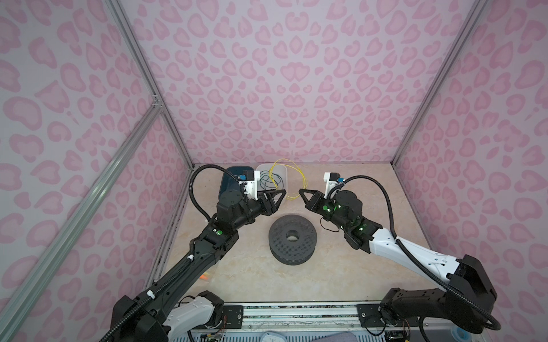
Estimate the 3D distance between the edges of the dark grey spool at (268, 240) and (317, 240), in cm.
20.1
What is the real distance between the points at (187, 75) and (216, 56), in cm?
15.1
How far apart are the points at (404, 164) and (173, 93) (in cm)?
122.8
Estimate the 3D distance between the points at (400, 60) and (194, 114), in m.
0.921
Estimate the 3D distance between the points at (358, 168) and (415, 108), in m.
0.390
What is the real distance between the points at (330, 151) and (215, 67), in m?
0.704
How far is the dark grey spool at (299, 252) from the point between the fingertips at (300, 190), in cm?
25.6
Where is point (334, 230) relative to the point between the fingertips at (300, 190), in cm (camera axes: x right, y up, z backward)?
10.3, -12.7, 7.0
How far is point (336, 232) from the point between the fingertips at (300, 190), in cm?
18.7
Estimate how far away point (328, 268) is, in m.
0.860
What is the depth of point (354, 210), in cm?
55.7
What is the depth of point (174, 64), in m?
0.855
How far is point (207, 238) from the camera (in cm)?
54.2
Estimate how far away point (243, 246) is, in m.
0.926
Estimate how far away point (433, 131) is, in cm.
96.0
